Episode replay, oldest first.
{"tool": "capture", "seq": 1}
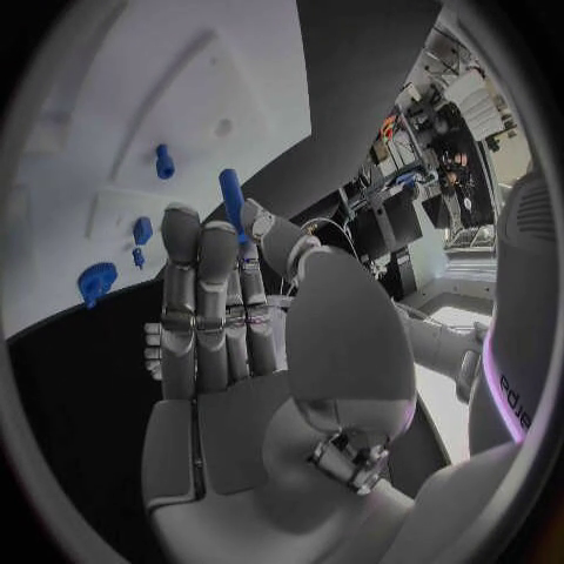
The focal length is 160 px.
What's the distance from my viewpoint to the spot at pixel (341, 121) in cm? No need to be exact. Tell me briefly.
17 cm.
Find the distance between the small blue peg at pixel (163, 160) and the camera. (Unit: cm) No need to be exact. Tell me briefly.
Looks like 8 cm.
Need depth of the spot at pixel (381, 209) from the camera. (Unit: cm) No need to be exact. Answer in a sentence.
I'd estimate 92 cm.
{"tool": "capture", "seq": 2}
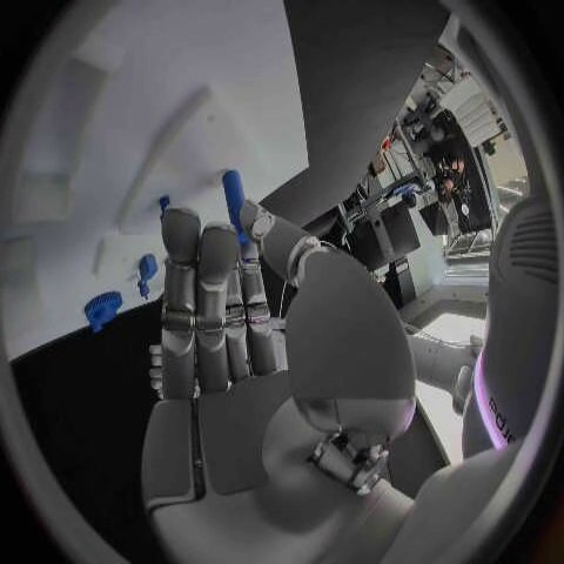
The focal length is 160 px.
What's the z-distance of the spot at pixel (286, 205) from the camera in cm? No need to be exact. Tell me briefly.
Around 30 cm.
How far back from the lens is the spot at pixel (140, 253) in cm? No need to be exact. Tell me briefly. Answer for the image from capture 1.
Estimated at 16 cm.
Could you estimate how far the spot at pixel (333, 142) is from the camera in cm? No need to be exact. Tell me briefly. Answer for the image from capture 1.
Approximately 22 cm.
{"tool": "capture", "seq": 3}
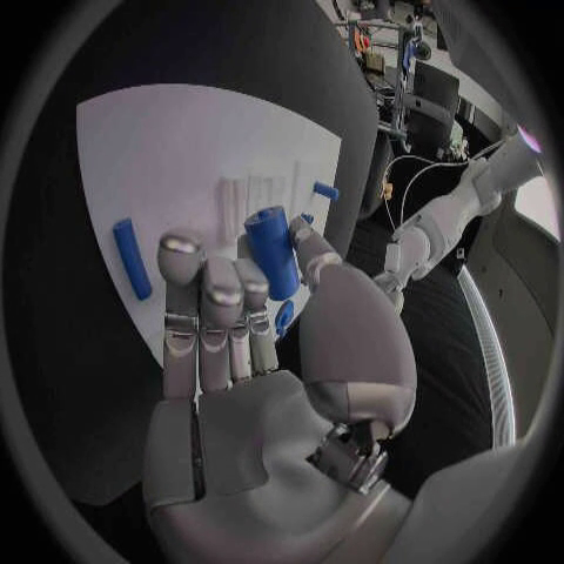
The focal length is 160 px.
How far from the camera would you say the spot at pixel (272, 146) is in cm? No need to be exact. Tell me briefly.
Roughly 15 cm from the viewpoint.
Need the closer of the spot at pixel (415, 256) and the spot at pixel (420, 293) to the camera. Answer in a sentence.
I'd say the spot at pixel (415, 256).
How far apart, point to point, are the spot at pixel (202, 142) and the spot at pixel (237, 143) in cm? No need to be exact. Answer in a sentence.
I get 4 cm.
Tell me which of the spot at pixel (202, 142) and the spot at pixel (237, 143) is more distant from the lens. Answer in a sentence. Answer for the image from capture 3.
I'd go with the spot at pixel (237, 143).
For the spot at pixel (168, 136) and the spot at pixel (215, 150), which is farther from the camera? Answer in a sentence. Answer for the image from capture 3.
That's the spot at pixel (215, 150).
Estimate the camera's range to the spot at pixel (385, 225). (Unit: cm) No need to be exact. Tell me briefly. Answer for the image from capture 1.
Roughly 92 cm.
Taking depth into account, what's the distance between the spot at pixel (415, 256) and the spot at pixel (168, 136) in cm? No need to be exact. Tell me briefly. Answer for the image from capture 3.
Straight line: 42 cm.
